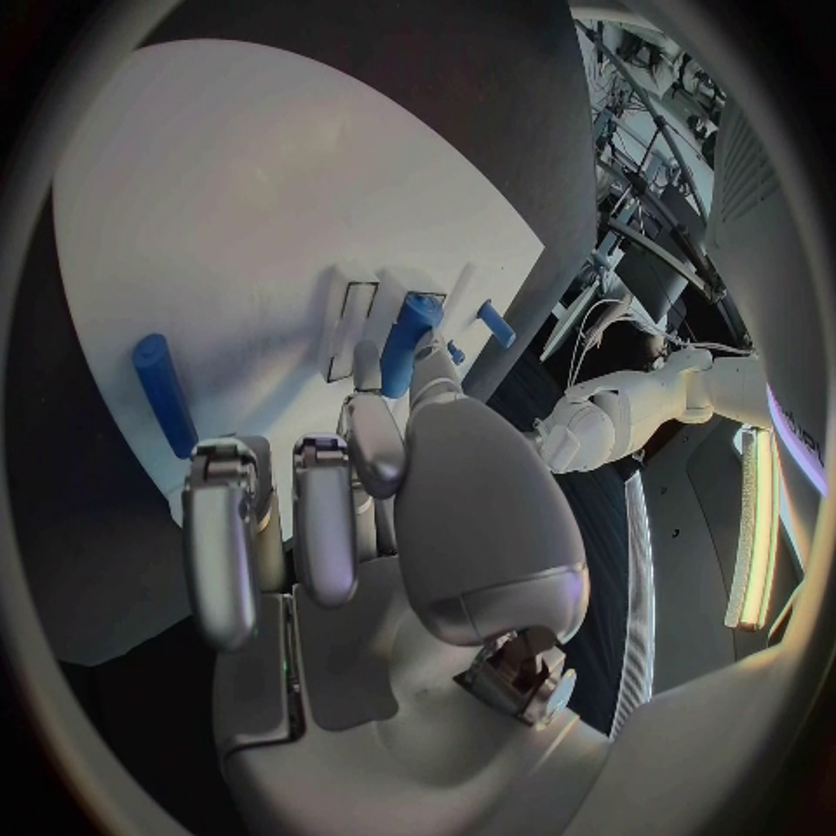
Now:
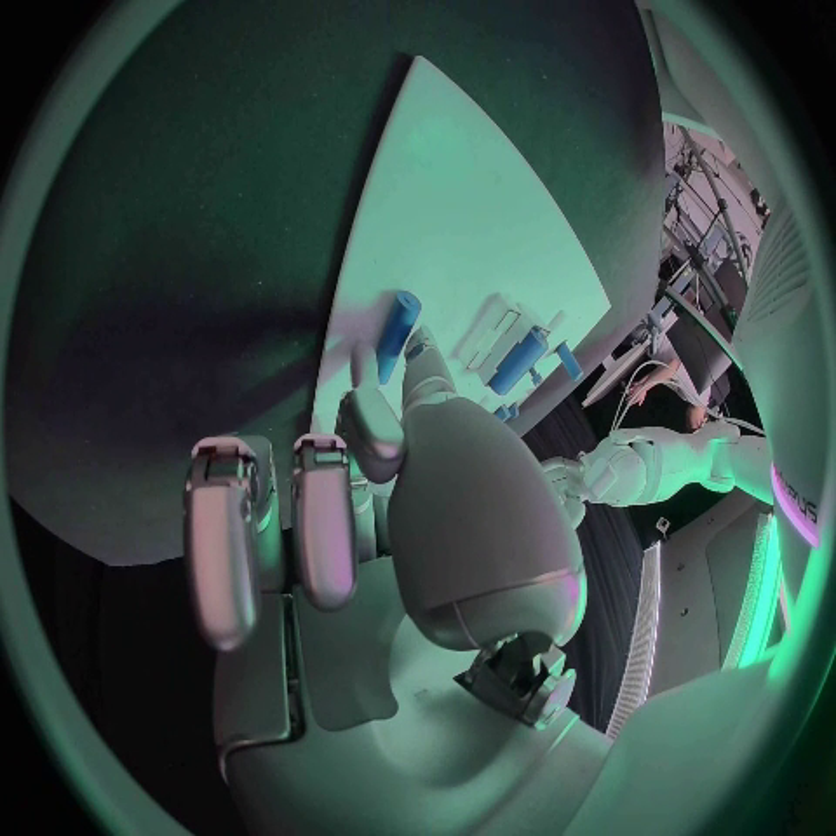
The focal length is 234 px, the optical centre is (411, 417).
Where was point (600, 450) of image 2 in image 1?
[556, 414]
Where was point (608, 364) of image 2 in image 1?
[560, 313]
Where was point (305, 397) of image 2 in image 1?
[149, 478]
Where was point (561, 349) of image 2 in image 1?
[485, 311]
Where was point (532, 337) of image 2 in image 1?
[410, 309]
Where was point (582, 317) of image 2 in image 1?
[507, 267]
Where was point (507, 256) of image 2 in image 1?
[323, 207]
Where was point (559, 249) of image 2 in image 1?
[428, 172]
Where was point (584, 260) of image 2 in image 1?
[482, 184]
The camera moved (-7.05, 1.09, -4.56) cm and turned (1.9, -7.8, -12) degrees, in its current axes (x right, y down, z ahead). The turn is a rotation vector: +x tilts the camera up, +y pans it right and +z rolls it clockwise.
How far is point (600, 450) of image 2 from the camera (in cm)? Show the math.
In image 1: (556, 414)
Lens distortion: too large to triangulate
Estimated depth: about 33.6 cm
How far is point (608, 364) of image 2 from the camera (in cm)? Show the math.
In image 1: (560, 313)
Lens distortion: too large to triangulate
Estimated depth: about 125.6 cm
